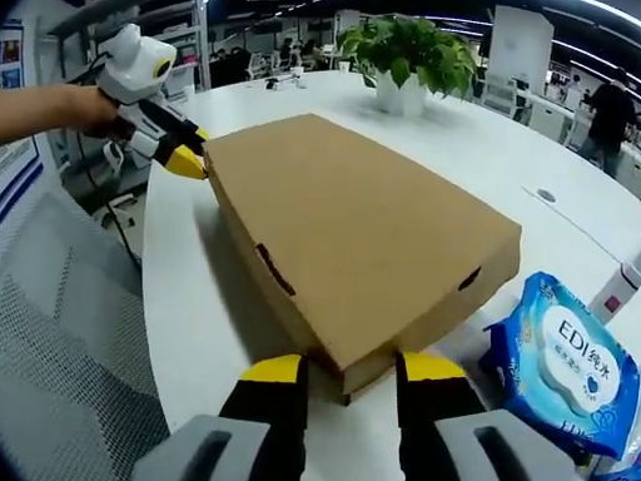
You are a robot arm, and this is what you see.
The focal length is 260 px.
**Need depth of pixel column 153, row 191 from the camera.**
around 0.391 m

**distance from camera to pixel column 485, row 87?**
around 2.403 m

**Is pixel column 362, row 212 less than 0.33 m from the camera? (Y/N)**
Y

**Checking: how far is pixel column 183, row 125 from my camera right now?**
around 0.270 m

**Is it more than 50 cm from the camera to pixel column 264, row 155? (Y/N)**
N

